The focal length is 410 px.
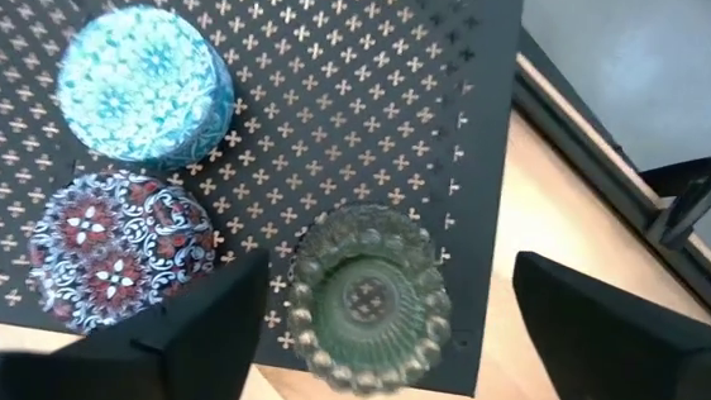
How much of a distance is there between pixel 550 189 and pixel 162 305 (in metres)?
0.317

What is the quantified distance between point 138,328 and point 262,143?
5.55 inches

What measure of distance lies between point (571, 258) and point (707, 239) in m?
1.185

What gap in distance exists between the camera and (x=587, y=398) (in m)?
0.078

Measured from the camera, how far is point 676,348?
6.0cm

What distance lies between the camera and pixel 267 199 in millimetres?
193

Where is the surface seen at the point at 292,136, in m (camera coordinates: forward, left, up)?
(0.196, 0.030, 0.030)

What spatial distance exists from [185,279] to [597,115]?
131.5 cm

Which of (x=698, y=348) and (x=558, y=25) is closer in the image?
(x=698, y=348)

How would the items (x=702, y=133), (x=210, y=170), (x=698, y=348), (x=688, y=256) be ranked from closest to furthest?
(x=698, y=348), (x=210, y=170), (x=688, y=256), (x=702, y=133)

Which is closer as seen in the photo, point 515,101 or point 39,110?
point 39,110

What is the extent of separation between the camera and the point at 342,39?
200mm

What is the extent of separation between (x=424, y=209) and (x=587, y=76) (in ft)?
4.092

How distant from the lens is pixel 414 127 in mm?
195

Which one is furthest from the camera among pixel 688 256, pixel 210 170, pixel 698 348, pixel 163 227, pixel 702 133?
pixel 702 133

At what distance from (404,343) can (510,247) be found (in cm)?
24.9

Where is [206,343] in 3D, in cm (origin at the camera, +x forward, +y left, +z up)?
(7.1, 2.6, -2.5)

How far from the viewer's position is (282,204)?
0.193 meters

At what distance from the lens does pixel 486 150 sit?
192mm

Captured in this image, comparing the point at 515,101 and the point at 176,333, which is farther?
the point at 515,101

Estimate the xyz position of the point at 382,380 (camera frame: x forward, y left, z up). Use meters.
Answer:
(0.099, -0.007, -0.043)

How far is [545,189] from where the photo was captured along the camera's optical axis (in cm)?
32.5

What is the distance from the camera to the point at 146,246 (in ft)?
0.493
